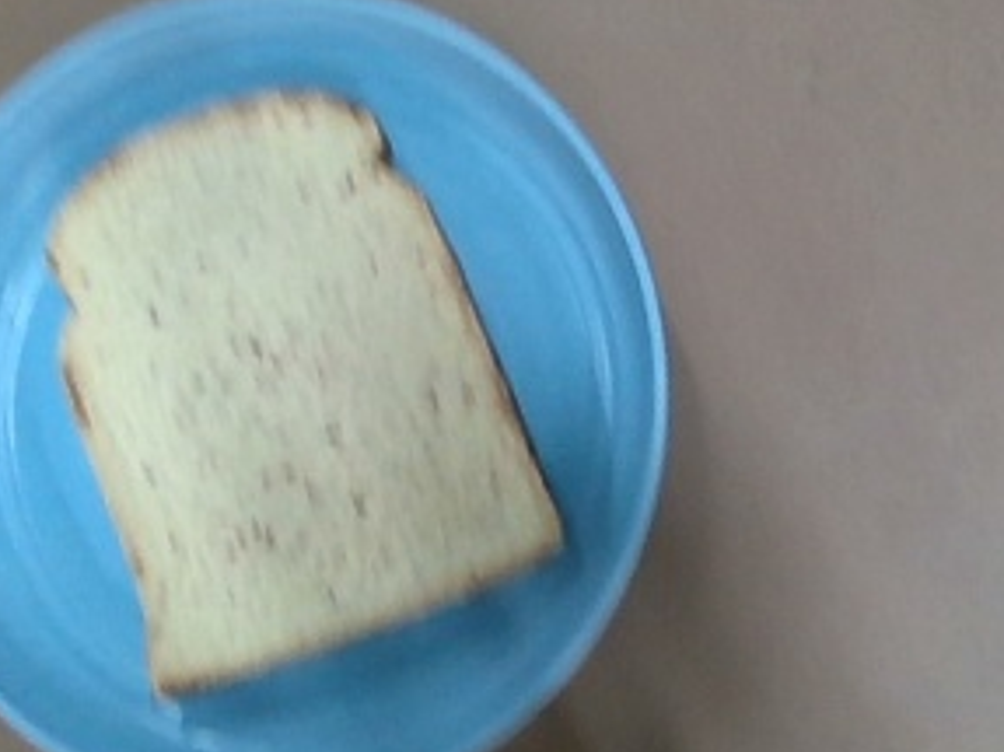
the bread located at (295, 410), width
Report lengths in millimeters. 99 millimeters
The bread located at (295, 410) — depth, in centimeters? 31.3 centimeters
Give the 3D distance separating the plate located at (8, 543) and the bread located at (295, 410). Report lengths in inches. 3.4 inches
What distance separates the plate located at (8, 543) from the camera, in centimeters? 33.6 centimeters
